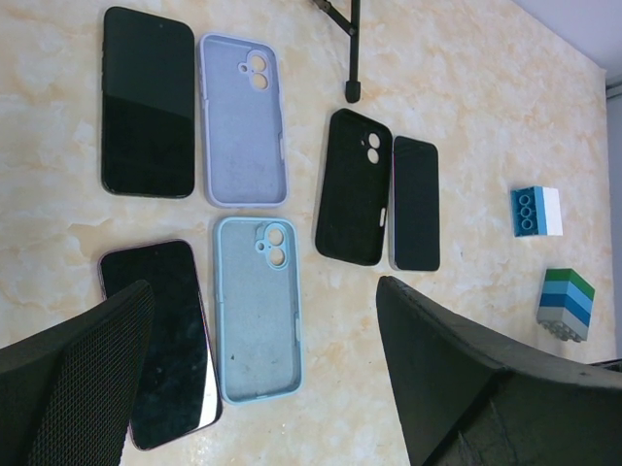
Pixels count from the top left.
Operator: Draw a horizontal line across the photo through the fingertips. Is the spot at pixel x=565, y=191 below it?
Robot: Nope.
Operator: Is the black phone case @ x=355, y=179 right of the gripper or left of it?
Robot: My answer: right.
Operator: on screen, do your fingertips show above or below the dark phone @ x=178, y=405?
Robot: In the image, the fingertips are above the dark phone @ x=178, y=405.
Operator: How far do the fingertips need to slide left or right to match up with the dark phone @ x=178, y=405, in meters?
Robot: 0.066 m to the left, more or less.
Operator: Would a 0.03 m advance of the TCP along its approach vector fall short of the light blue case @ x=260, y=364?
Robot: yep
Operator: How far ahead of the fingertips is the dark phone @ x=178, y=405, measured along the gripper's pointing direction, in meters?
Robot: Around 0.022 m to go.
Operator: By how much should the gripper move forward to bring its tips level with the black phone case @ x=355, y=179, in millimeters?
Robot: Something like 234 mm.
